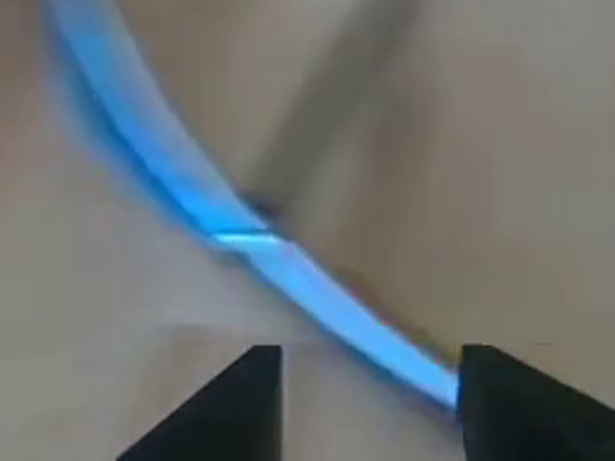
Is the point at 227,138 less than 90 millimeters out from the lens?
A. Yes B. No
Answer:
B. No
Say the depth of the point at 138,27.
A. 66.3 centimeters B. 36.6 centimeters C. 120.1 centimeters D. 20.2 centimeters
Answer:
D. 20.2 centimeters
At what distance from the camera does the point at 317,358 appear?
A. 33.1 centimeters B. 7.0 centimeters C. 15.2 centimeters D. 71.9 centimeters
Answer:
C. 15.2 centimeters
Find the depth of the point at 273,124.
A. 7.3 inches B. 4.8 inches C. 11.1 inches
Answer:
A. 7.3 inches
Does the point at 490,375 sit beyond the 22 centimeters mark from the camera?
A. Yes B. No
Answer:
B. No
